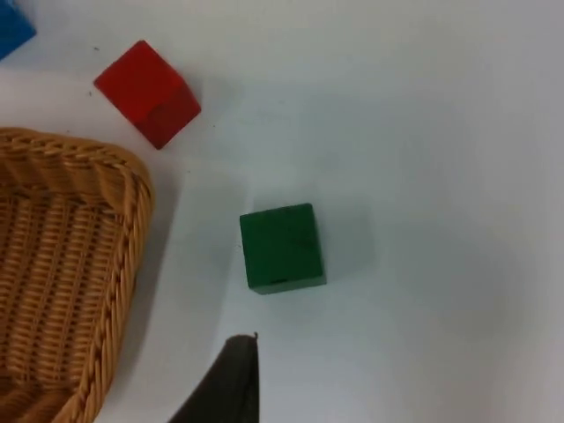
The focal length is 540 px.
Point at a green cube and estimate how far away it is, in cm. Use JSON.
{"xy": [282, 248], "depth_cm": 34.2}
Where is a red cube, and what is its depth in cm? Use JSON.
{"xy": [147, 92], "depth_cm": 37.7}
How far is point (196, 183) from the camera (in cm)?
41.1
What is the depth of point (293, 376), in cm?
36.8
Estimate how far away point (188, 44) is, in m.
0.441
